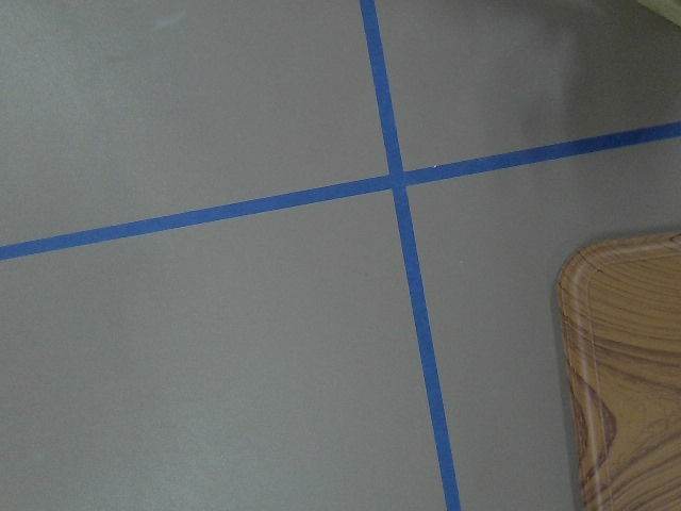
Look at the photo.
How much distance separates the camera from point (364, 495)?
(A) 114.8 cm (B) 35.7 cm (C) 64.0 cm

(B)

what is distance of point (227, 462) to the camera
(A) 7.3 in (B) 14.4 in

(B)

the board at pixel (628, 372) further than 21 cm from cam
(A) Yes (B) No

(A)

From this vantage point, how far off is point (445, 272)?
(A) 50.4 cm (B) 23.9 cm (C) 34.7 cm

(C)

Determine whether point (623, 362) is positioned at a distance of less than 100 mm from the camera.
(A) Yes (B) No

(B)

